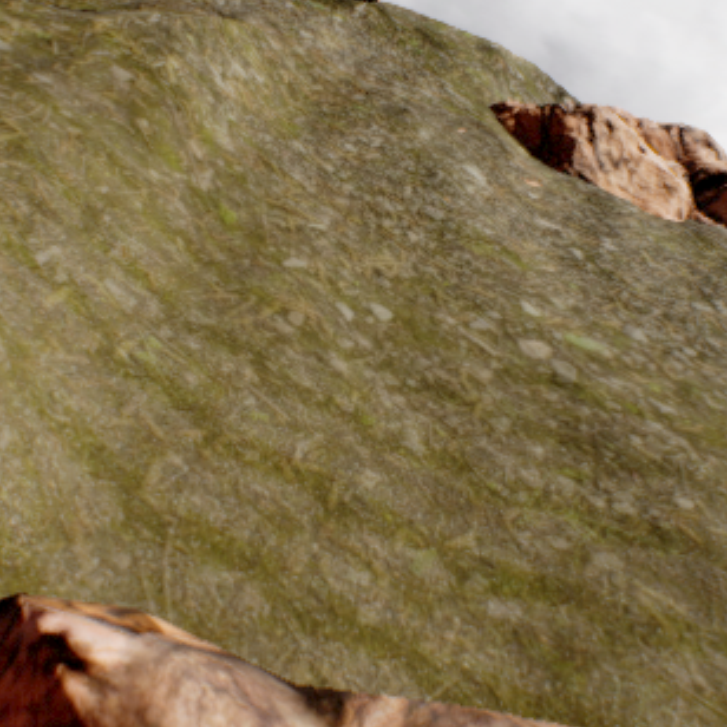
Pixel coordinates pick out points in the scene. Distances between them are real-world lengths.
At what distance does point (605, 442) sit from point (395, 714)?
561 inches

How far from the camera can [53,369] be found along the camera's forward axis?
15.8 m

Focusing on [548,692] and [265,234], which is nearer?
[548,692]

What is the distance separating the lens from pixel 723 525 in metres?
20.0

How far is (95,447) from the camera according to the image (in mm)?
15042

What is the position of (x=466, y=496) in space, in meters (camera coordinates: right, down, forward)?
(2.49, 3.06, 18.92)

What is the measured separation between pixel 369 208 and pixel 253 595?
73.0 feet

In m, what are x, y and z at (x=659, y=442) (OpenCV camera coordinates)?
(8.93, 2.21, 23.30)

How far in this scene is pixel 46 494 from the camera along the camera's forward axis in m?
13.4

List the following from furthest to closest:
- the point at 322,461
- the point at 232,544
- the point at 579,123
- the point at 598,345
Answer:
the point at 579,123
the point at 598,345
the point at 322,461
the point at 232,544

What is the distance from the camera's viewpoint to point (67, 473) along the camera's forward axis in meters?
14.0

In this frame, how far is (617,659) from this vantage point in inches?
601

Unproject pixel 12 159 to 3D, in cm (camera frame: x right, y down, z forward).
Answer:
(-968, -572, 2033)

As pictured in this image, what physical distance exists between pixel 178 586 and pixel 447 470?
319 inches

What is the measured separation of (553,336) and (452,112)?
29.8 meters

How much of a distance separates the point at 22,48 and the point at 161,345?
15566 mm

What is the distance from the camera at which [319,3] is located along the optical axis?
64067mm

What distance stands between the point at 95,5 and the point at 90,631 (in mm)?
49764

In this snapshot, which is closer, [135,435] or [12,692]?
[12,692]

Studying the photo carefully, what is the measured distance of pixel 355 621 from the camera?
14.3 metres

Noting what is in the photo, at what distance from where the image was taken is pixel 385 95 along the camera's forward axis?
4998 cm

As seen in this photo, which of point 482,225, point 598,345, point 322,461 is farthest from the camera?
point 482,225

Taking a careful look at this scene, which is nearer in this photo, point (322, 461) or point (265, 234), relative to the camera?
point (322, 461)
